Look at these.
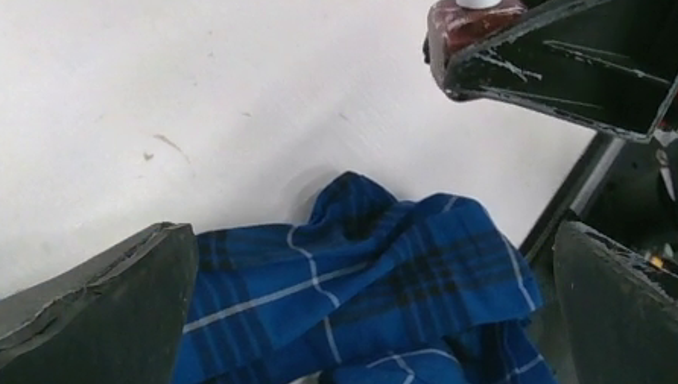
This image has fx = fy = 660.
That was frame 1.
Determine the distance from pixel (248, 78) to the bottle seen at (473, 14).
0.255 metres.
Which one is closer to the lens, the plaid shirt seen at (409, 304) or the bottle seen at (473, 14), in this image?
The bottle.
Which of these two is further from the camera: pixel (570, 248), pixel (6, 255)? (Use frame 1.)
Pixel (6, 255).
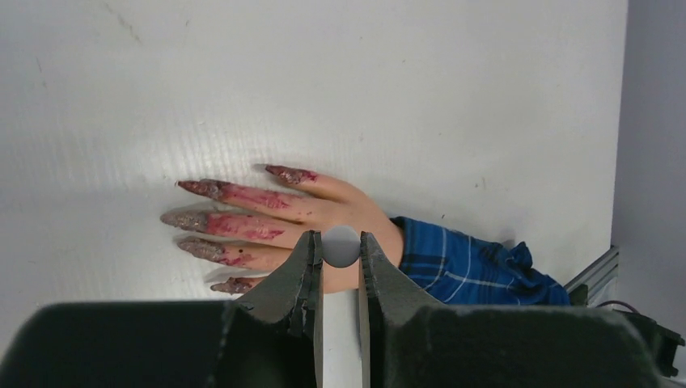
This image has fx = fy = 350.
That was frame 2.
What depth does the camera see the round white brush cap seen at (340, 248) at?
0.128 metres.
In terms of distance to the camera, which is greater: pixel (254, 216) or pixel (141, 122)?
Pixel (254, 216).
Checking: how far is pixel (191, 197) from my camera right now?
0.228 metres.
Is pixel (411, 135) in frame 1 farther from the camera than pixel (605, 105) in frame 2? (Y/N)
N.
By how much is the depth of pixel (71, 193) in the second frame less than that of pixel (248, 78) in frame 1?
0.265 metres.
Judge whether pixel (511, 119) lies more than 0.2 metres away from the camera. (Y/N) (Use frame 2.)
Y.
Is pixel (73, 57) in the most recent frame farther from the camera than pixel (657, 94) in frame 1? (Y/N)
N.
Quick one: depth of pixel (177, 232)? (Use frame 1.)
0.144 metres.
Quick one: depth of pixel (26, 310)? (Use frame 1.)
0.096 metres.
